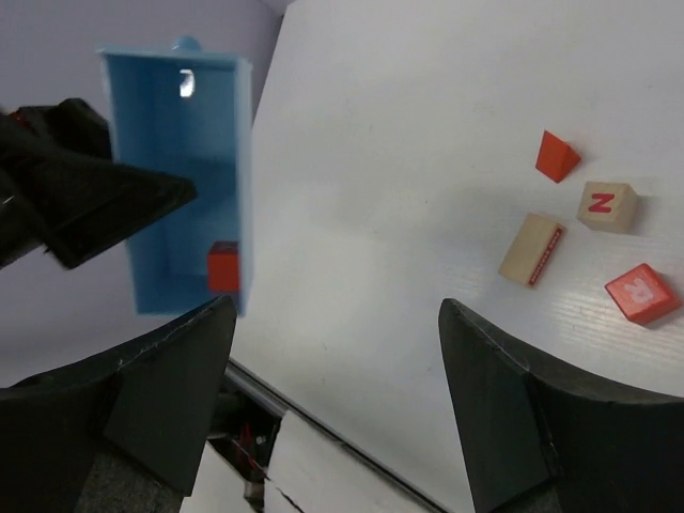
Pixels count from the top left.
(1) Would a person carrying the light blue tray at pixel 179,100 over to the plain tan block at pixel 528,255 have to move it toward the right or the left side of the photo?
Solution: right
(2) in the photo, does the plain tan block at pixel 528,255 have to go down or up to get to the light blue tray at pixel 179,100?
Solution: up
